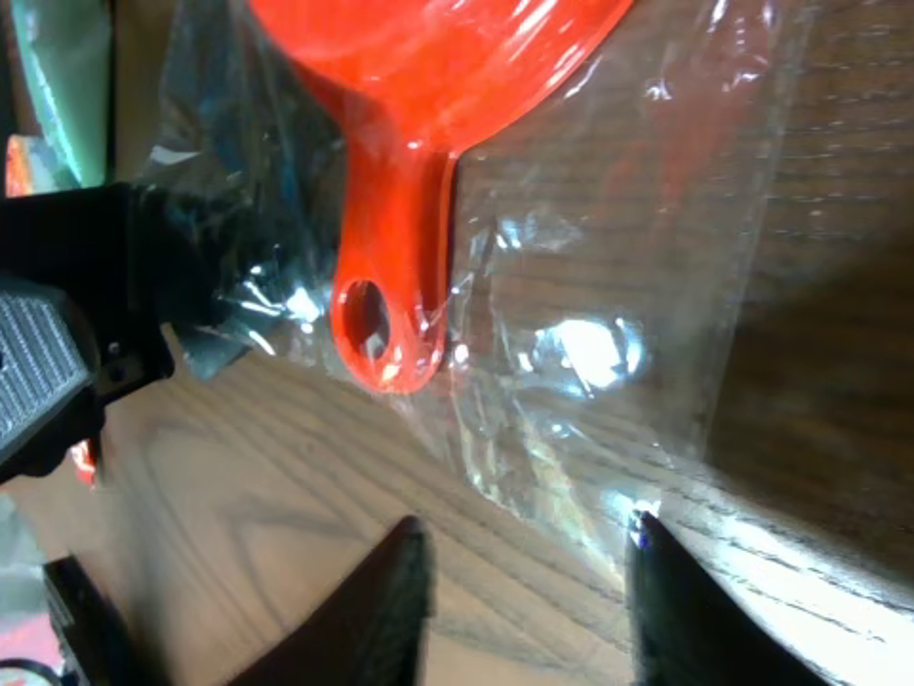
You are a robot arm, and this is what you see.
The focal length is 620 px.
Relative to the gripper, the scoop is on the left.
The gripper's vertical error to the scoop, expressed in its own frame, is 6.9 centimetres up.
In the gripper's forward direction, the gap from the tips to the scoop measures 6.6 centimetres.
